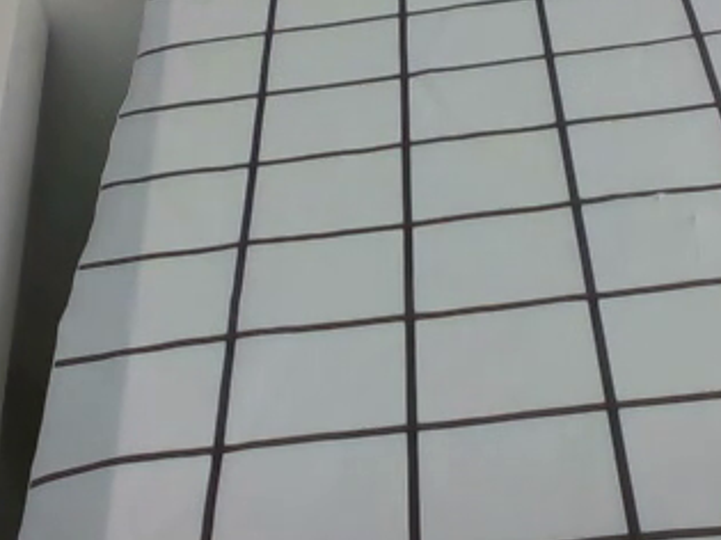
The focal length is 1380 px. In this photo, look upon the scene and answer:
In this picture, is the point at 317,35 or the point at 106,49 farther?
the point at 106,49

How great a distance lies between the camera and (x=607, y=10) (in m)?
0.495

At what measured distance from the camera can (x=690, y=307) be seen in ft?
1.226

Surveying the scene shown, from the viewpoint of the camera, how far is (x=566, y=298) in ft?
1.264

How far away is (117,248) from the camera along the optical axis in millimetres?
443

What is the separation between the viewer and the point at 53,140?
0.651 meters

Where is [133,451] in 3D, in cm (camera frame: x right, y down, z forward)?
(-6.0, 4.9, 37.2)

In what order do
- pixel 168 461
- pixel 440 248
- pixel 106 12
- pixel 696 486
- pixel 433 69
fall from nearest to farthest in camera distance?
pixel 696 486 → pixel 168 461 → pixel 440 248 → pixel 433 69 → pixel 106 12

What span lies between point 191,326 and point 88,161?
27.3 centimetres

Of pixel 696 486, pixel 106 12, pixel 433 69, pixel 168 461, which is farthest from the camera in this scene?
pixel 106 12

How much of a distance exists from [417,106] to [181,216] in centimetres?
9.0

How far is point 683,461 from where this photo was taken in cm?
33.4

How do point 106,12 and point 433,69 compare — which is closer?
point 433,69

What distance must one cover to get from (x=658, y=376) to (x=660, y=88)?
0.437ft

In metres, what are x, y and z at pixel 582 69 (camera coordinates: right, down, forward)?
(0.076, -0.069, 0.470)

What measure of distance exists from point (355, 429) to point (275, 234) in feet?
0.299

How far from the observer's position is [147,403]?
0.385 meters

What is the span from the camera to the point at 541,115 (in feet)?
1.490

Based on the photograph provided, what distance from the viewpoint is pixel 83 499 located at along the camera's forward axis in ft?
1.185

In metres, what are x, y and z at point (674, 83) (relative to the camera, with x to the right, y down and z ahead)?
(0.104, -0.062, 0.453)

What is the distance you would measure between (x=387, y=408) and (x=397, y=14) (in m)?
0.204

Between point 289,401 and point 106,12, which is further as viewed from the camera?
point 106,12

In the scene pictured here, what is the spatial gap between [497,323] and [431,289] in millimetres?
26
